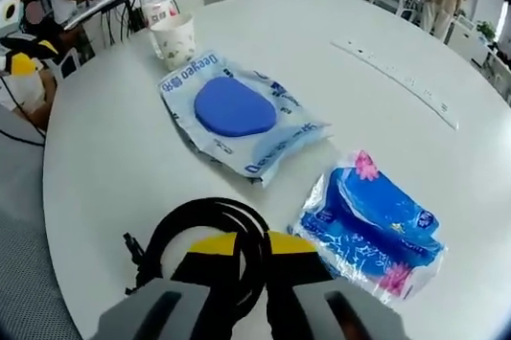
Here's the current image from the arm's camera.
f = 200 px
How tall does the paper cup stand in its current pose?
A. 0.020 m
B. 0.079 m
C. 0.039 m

B.

